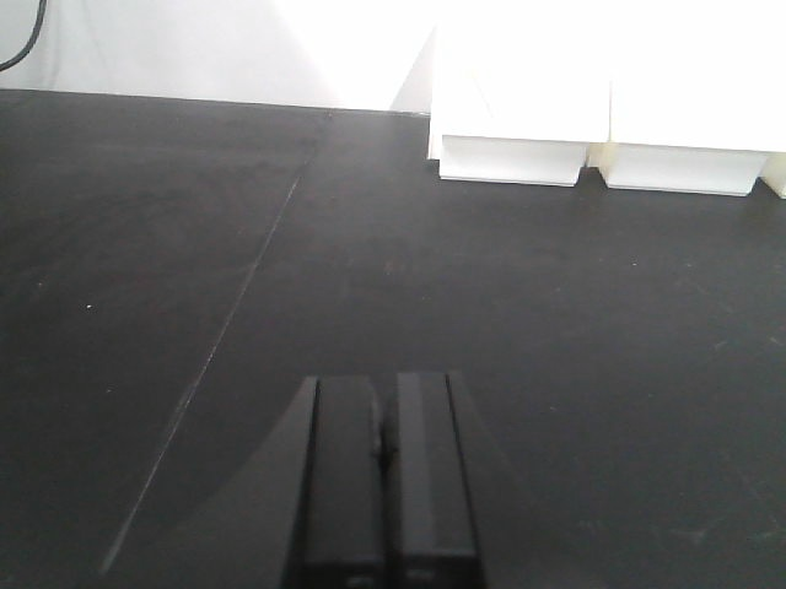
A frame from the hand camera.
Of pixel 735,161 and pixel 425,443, pixel 425,443 is higher.
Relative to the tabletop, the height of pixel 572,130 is 6 centimeters.
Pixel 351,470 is 17 centimeters above the tabletop.
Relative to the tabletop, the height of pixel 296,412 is 17 centimeters.
